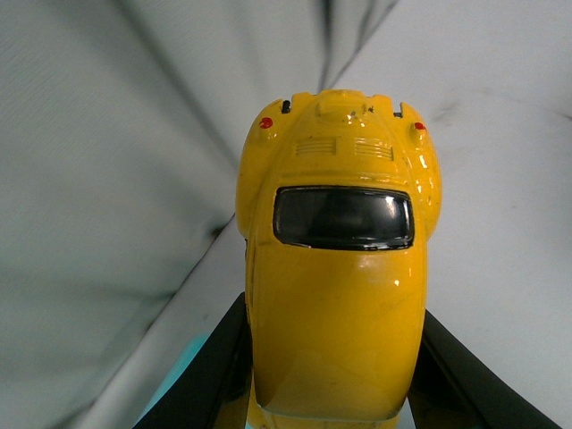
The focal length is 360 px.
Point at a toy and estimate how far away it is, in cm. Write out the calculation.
Pixel: (338, 189)
Endpoints: (247, 259), (425, 259)
Span in pixels = 425 - 247 = 178 px
Real span ≈ 3.6 cm
Depth = focal length * real span / span in pixels = 360 * 3.6 / 178 = 7.3 cm
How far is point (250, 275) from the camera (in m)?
0.074
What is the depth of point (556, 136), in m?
0.339
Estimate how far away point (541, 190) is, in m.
0.327
